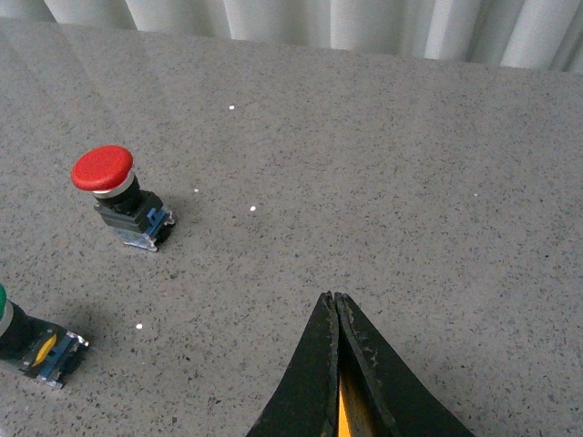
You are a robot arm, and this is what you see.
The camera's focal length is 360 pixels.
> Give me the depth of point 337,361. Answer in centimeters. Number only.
7.6
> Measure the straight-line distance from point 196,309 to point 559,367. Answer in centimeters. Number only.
22.1
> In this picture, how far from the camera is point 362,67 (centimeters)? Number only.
40.7
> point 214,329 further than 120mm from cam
Yep
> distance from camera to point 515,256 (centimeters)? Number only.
24.7
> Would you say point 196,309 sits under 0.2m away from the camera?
Nope
